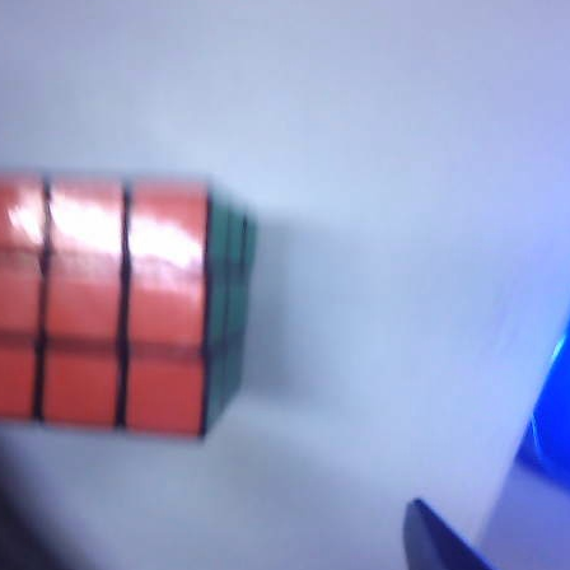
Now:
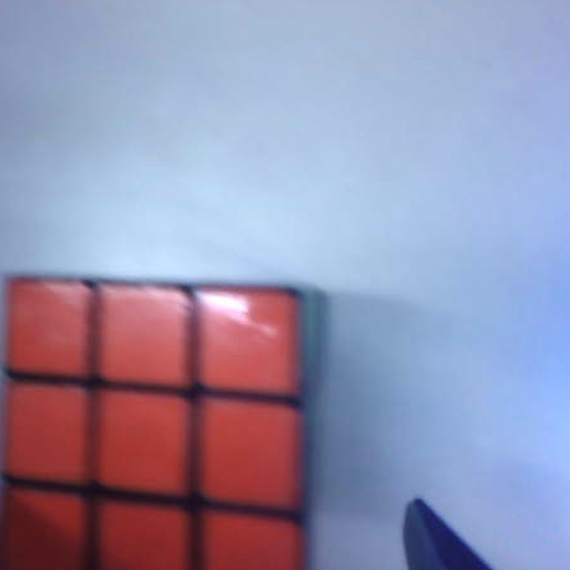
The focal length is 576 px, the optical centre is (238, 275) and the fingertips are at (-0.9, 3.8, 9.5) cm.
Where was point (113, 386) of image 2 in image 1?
[61, 256]
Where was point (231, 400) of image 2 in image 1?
[157, 267]
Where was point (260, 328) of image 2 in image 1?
[181, 211]
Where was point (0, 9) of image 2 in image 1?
out of view
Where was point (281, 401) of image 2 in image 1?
[197, 269]
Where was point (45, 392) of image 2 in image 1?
[4, 262]
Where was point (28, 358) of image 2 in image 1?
out of view
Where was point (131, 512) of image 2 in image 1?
[71, 357]
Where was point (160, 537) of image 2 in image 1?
[95, 378]
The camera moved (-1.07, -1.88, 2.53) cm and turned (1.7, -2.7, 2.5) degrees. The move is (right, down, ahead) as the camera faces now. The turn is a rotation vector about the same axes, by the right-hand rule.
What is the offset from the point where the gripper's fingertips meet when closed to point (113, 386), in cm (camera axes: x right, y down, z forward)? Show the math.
In image 1: (61, 256)
Lens distortion: small
Without the rotation = (61, 256) rotated by (-1.7, 2.7, -2.5) degrees = (90, 280)
Shift in y = 280 - 386 = -106 px
Pixels from centre = 280 - 275 = 5 px
Depth = (focal length * move down - pixels from centre * move ahead) / shift = (576 * (-1.88) - 5 * 2.53) / (-106) = (-1082.88 - 12.65) / (-106) = -1095.53 / (-106) = 10.3 cm
Right of the camera = (x - centre x) * depth / focal length = (113 - 238) * 10.3 / 576 = -2.2 cm
Down from the camera = (y - centre y) * depth / focal length = (386 - 275) * 10.3 / 576 = 2.0 cm
Offset = (right, down, depth) - fingertips = (-2.2, 2.0, 10.3) - (-0.9, 3.8, 9.5) = (-1.3, -1.8, 0.8) cm
Between the fingers? no
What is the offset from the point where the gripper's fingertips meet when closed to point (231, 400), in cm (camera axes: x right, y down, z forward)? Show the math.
In image 1: (157, 267)
Lens distortion: small
Without the rotation = (157, 267) rotated by (-1.7, 2.7, -2.5) degrees = (185, 287)
Shift in y = 287 - 400 = -113 px
Pixels from centre = 287 - 275 = 12 px
Depth = (focal length * move down - pixels from centre * move ahead) / shift = (576 * (-1.88) - 12 * 2.53) / (-113) = (-1082.88 - 30.36) / (-113) = -1113.24 / (-113) = 9.9 cm
Right of the camera = (x - centre x) * depth / focal length = (231 - 238) * 9.9 / 576 = -0.1 cm
Down from the camera = (y - centre y) * depth / focal length = (400 - 275) * 9.9 / 576 = 2.1 cm
Offset = (right, down, depth) - fingertips = (-0.1, 2.1, 9.9) - (-0.9, 3.8, 9.5) = (0.8, -1.7, 0.4) cm
Between the fingers? maybe
